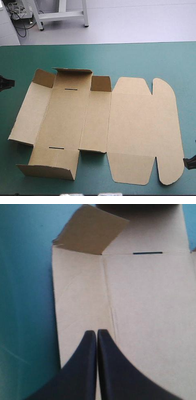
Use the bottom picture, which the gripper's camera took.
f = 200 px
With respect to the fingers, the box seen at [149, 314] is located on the right.
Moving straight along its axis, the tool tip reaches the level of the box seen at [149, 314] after 22.0 centimetres.
